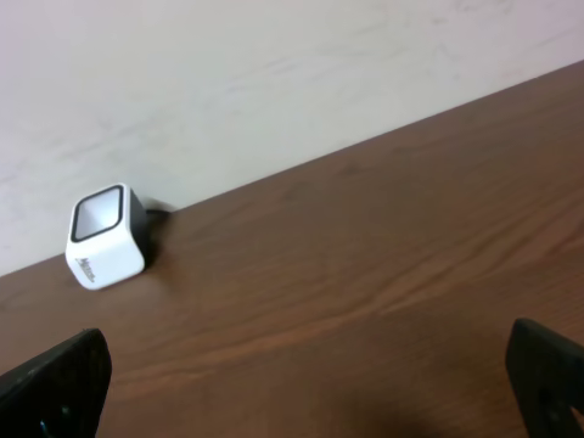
camera range to the pale wall at (278, 73)	0.544 meters
depth to point (312, 309)	0.342 meters
the scanner at (106, 237) z-depth	0.478 meters
closest to lens, point (12, 409) or point (4, 90)	point (12, 409)
depth excess of point (186, 229) over point (246, 240)	0.082 meters
